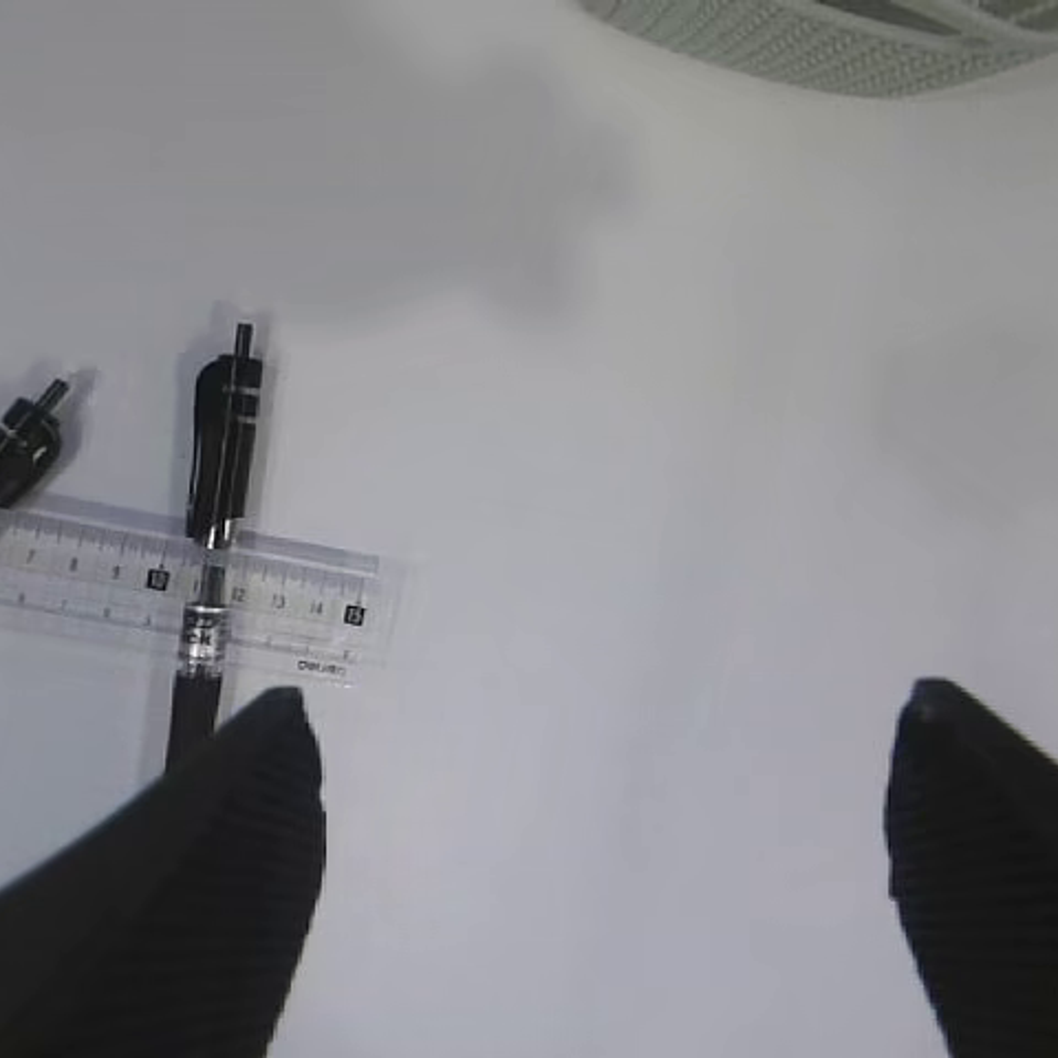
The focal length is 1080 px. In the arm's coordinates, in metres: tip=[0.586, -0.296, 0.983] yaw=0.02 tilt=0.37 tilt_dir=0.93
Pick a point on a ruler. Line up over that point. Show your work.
Ruler: at (67, 567)
Going straight down, the gripper lands at: (432, 489)
Offset right in the picture ≈ -0.093 m
Offset up in the picture ≈ -0.016 m
Picture right, in the arm's axes = (cos(yaw), sin(yaw)) = (cos(0.02), sin(0.02)) = (1.000, 0.020)
Picture up, in the arm's axes = (-sin(yaw), cos(yaw)) = (-0.020, 1.000)
Move = offset right × picture right + offset up × picture up = -0.093 × (1.000, 0.020) + (-0.016) × (-0.020, 1.000) = (-0.093, -0.018) m
New position = tip + move = (0.586, -0.296) + (-0.093, -0.018) = (0.493, -0.314) m
Distance to move = √((-0.093)² + (-0.018)²) = 0.095 m
Lined up to begin with (within 0.02 m)? 0.095 ≥ 0.02, so no
